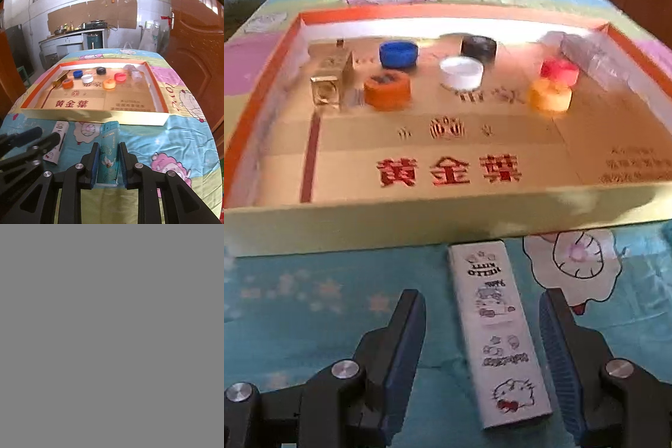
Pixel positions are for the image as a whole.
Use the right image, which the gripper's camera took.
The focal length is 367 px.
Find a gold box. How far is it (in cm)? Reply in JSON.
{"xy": [327, 87], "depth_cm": 20.5}
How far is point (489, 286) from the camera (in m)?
0.14
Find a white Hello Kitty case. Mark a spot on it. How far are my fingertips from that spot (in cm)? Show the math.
Where the fingertips would meet: at (484, 300), depth ~ 13.1 cm
White Hello Kitty case: at (501, 337), depth ~ 13.0 cm
Ahead = object depth - fingertip depth = 13.0 - 13.1 = -0.1 cm
Right of the fingertips ~ 0.6 cm
Down from the fingertips ~ 1.4 cm
Total distance = sqrt(ahead**2 + right**2 + down**2) = sqrt((-0.1)**2 + 0.6**2 + 1.4**2) = 1.5 cm
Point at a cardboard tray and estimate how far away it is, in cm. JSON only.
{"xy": [489, 217], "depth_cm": 15.5}
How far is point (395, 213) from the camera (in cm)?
14.0
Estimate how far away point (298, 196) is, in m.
0.17
